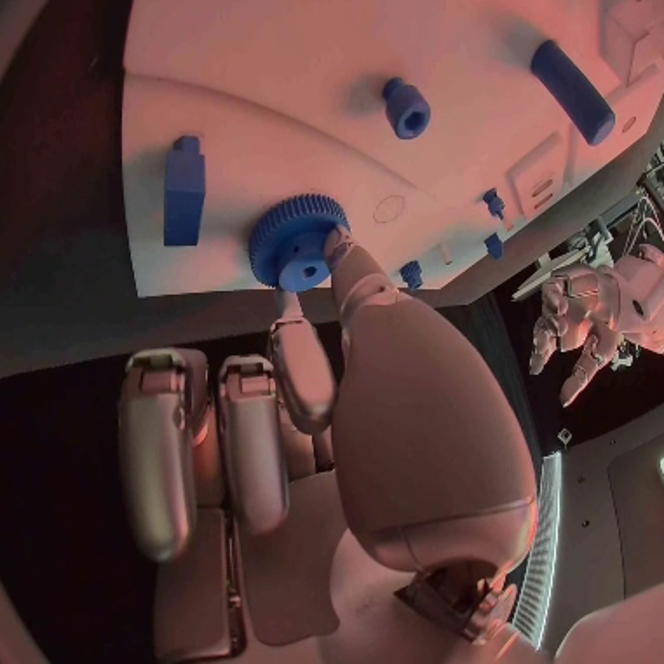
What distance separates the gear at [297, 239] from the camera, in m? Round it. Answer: 0.12 metres
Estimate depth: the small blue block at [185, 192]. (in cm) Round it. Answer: 6 centimetres
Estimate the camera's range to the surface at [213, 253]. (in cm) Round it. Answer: 12 centimetres
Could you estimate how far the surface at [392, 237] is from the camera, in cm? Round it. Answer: 18 centimetres
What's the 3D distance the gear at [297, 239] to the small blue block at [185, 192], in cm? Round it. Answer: 7 centimetres
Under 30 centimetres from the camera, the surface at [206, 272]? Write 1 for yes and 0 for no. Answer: 1
